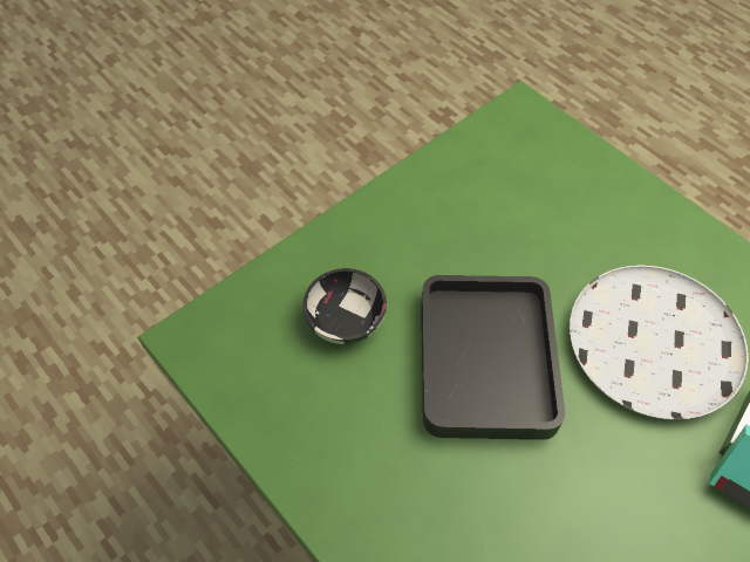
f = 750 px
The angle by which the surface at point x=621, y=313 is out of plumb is 90 deg.
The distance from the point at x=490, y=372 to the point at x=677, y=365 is 0.24 m.
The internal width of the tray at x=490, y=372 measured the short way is 0.15 m.
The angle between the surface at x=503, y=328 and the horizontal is 0 deg.
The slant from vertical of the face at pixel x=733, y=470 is 39 deg.
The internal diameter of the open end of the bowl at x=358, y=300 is 0.10 m.
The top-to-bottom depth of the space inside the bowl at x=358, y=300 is 0.03 m.
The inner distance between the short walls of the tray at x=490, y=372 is 0.19 m.
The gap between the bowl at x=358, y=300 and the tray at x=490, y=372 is 0.05 m.
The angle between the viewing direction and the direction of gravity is 33 deg.
